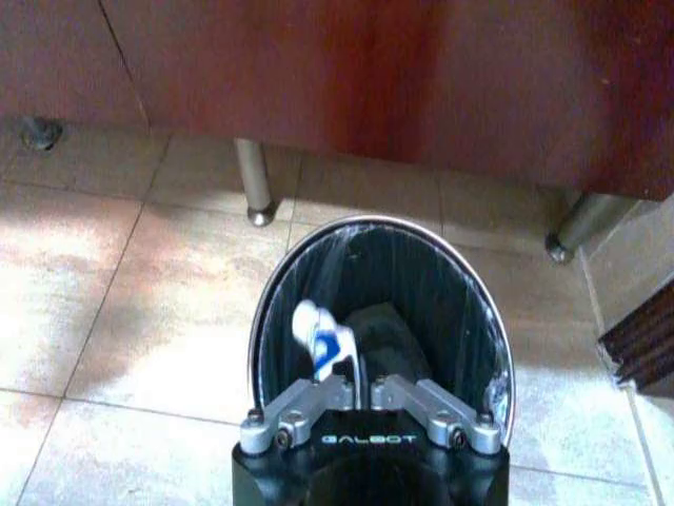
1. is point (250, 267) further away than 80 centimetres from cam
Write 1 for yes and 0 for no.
0
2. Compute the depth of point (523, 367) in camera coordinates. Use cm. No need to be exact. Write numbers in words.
Fifty-nine centimetres
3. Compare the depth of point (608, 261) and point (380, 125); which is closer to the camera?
Point (380, 125)
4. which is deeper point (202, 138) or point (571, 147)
Point (202, 138)
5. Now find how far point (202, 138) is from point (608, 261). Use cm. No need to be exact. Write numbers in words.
Eighty-five centimetres
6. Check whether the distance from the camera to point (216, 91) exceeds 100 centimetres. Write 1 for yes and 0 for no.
0
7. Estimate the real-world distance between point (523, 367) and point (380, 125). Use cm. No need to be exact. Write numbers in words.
Forty centimetres
